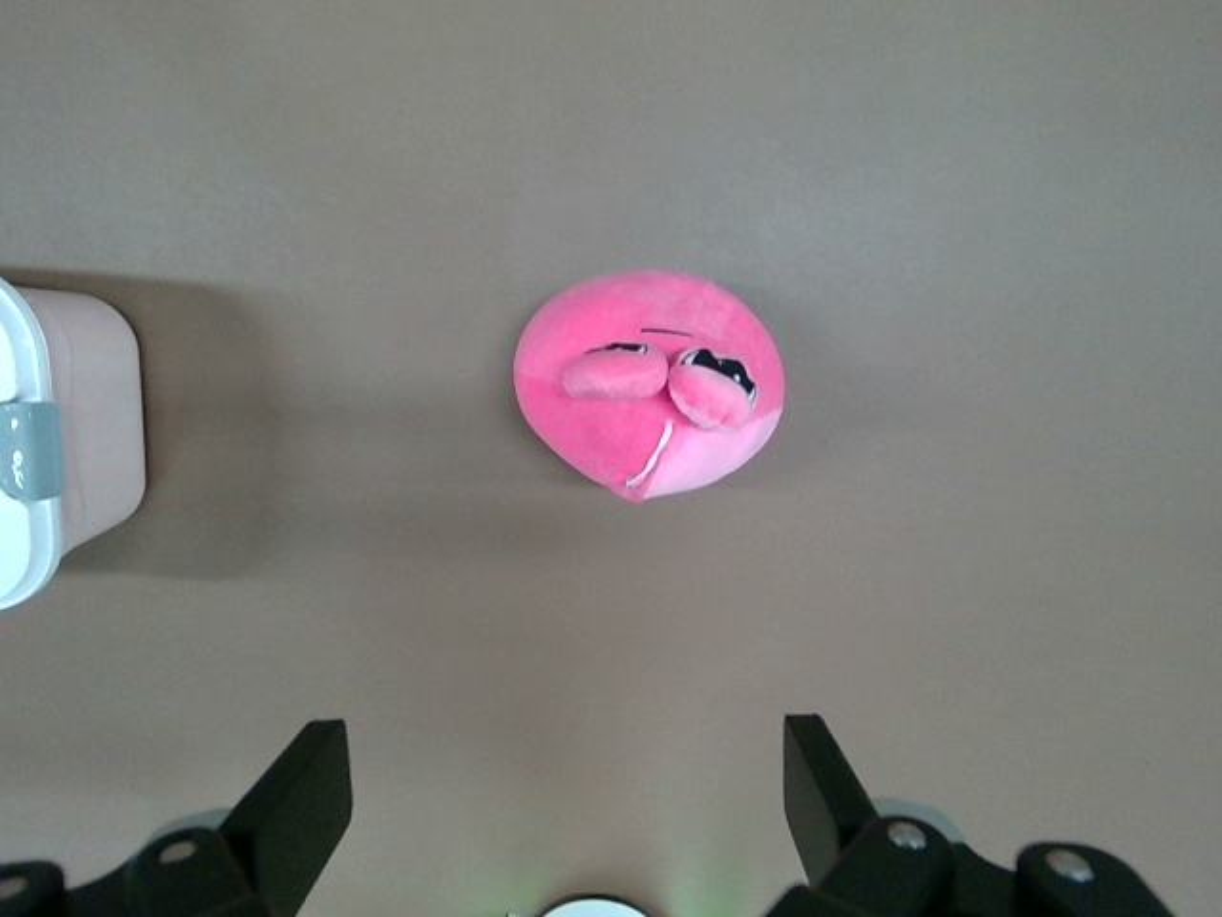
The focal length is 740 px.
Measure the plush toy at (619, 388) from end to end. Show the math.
Actual size ≈ 18.2 cm
Edges: (524, 410), (777, 354)
Size in the image = √((777 − 524)² + (410 − 354)²) = 259 px
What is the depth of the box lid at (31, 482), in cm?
50.6
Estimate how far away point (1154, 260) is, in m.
0.561
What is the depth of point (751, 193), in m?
0.566
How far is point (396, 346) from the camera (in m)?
0.604
